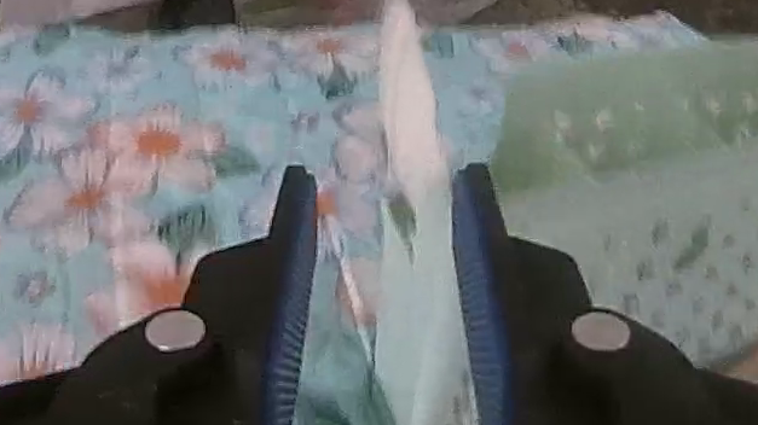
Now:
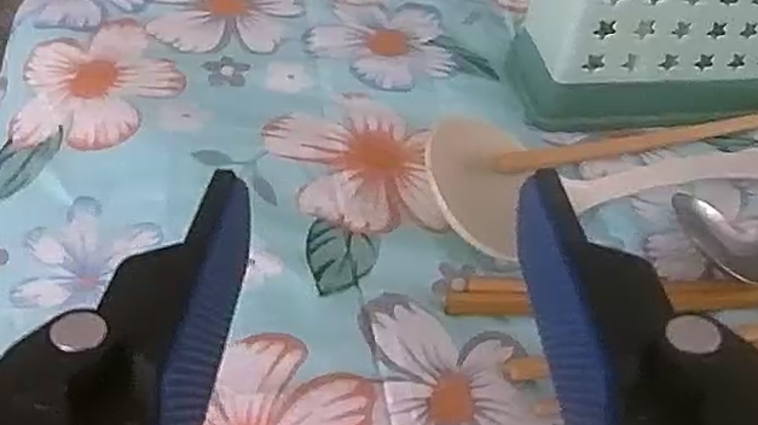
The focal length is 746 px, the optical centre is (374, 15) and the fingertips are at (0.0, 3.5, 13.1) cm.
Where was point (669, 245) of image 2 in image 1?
out of view
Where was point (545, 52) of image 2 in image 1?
[398, 417]
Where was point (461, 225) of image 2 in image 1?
out of view
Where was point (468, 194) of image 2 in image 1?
out of view
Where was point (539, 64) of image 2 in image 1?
out of view
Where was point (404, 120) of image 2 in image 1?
out of view
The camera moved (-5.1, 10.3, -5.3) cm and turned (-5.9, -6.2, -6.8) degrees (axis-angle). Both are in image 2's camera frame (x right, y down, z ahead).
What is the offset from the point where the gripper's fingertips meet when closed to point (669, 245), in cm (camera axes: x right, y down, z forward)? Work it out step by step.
Same point in image 1: out of view, so can't triangulate
Depth ≈ 24.8 cm
Right of the camera ≈ 10.8 cm
Down from the camera ≈ 8.4 cm
Offset = (right, down, depth) - fingertips = (10.8, 8.4, 24.8) - (0.0, 3.5, 13.1) = (10.8, 4.9, 11.7) cm
If I closed now, would that point be between the fingertips? no
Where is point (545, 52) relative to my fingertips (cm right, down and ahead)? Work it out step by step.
Same point in image 1: (398, 417)
Lens distortion: too large to triangulate
Depth ≈ 30.0 cm
Right of the camera = (x - centre x) * depth / focal length = (545 - 374) * 30.0 / 746 = 6.9 cm
Down from the camera = (y - centre y) * depth / focal length = (52 - 15) * 30.0 / 746 = 1.5 cm
Offset = (right, down, depth) - fingertips = (6.9, 1.5, 30.0) - (0.0, 3.5, 13.1) = (6.9, -2.0, 16.9) cm
If I closed now, would that point be between the fingertips? no
